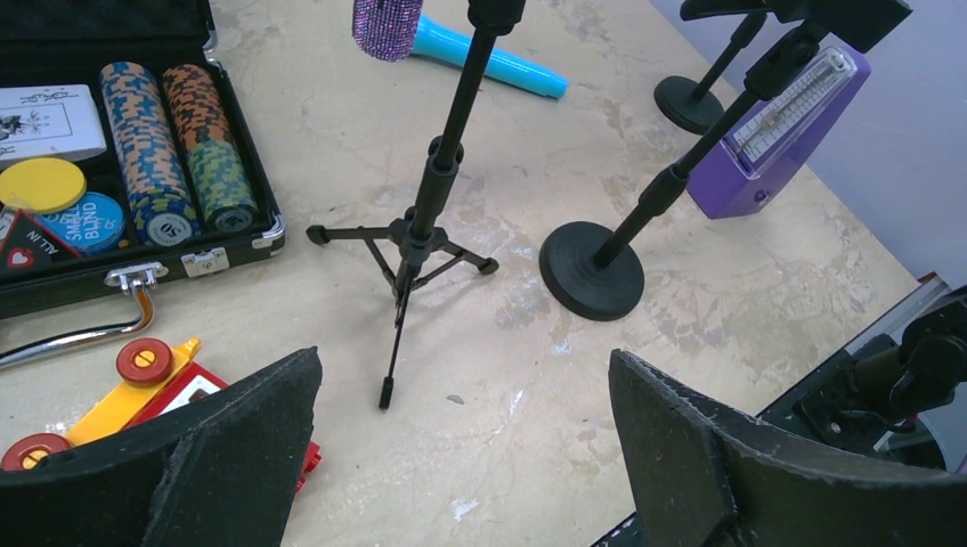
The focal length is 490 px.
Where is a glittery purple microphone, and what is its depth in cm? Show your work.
Position in the image: (388, 37)
Edge pixels: (352, 30), (416, 30)
Size in pixels = 416 - 352 = 64 px
Physical size ≈ 3.8 cm
Distance = focal length × physical size / size in pixels = 490 × 3.8 / 64 = 29.1 cm
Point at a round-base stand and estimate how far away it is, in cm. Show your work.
Position in the image: (599, 291)
Edge pixels: (549, 235), (633, 309)
Size in pixels = √((633 - 549)² + (309 - 235)²) = 112 px
Physical size ≈ 10.8 cm
Distance = focal length × physical size / size in pixels = 490 × 10.8 / 112 = 47.2 cm
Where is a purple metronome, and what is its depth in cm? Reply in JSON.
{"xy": [756, 158], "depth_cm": 55.2}
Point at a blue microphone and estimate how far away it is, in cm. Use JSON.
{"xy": [441, 45], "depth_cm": 57.0}
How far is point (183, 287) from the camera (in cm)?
36.6
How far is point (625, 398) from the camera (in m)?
0.131
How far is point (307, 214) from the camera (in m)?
0.431
